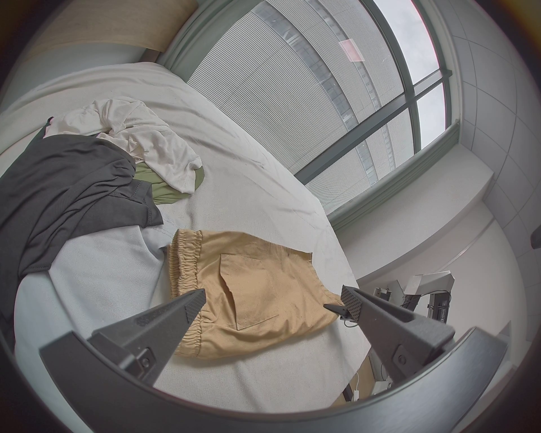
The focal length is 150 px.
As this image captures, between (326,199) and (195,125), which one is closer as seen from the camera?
(195,125)

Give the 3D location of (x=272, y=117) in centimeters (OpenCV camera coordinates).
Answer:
(2.0, -81.9, 106.9)

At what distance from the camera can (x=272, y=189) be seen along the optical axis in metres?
0.681

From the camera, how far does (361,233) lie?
1.846 meters

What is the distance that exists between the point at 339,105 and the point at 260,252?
4.776 ft

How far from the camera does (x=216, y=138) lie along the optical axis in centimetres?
52.6

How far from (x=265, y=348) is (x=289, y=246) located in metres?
0.326

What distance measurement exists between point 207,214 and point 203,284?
0.165 m

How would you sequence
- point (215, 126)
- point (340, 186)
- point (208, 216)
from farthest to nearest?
1. point (340, 186)
2. point (215, 126)
3. point (208, 216)

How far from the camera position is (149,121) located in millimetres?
209

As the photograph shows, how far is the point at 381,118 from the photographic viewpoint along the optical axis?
104.5 cm

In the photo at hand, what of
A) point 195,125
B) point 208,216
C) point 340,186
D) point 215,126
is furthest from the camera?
point 340,186

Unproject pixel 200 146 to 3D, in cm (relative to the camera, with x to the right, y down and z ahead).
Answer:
(-22.0, -22.3, 41.0)

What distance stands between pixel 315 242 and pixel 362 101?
1415mm

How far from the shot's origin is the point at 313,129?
3.935ft

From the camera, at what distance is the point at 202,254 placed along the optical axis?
0.597 ft

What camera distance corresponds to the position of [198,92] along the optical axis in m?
0.722

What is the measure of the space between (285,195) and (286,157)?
30.65 inches

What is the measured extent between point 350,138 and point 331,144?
20.1 centimetres

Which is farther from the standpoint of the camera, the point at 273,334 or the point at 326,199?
the point at 326,199

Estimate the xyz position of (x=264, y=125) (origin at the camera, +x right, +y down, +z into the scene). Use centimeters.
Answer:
(-4.8, -76.5, 110.6)

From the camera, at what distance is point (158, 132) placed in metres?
0.229

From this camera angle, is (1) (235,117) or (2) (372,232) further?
(2) (372,232)
